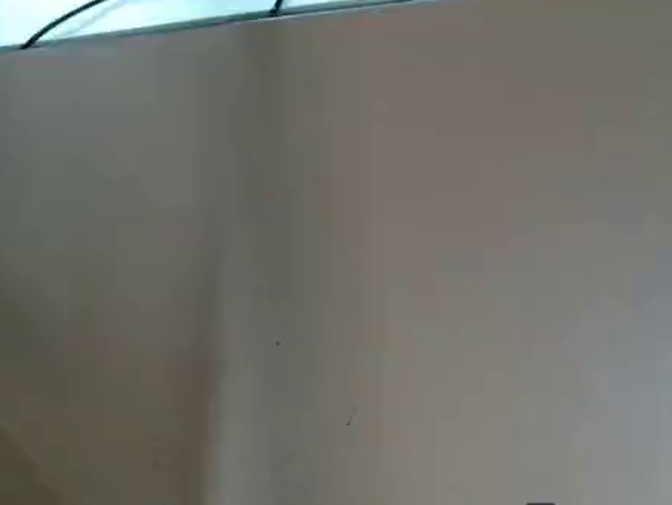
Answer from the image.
how far away is the spot at [23, 367] from the spot at [415, 243]
In meters, please. I get 0.404 meters.
Estimate depth: the brown tabletop @ [433, 283]. In meters, please. I'd estimate 0.548 meters.
From the spot at [646, 479], how far is the brown tabletop @ [433, 283], in meters? They're about 0.271 meters apart.
The spot at [332, 135] — depth, in meters? The camera is 0.566 meters from the spot at [332, 135].
